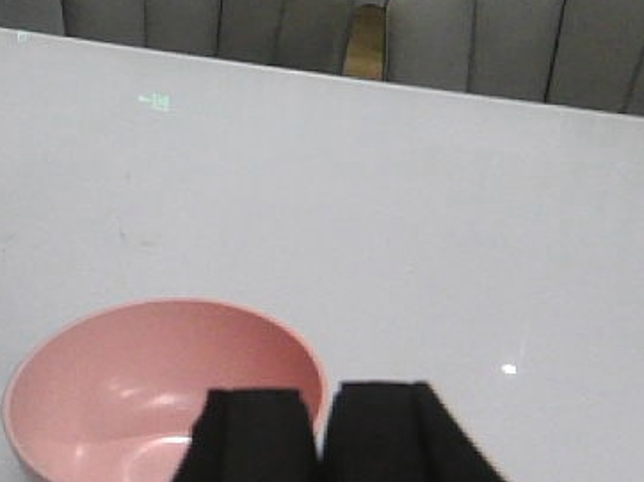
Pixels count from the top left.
Which object, the surface at (x=166, y=141) or the surface at (x=54, y=406), has more distance to the camera? Answer in a sentence.
=> The surface at (x=166, y=141) is the more distant one.
So how far away from us is the surface at (x=385, y=313) in this picture? Tell me briefly.
=> 54 cm or so.
Range to the surface at (x=32, y=155)? Answer in a sentence.
=> The depth is 70 cm.
How far into the scene is the surface at (x=436, y=57), counting from the camera? Tell me briefly.
=> Roughly 126 cm from the viewpoint.
Depth estimate for the surface at (x=442, y=241), please. Tell me briefly.
=> Around 63 cm.
At what distance from the camera does the surface at (x=475, y=415) appear? Answer in a sentence.
=> It's 46 cm away.
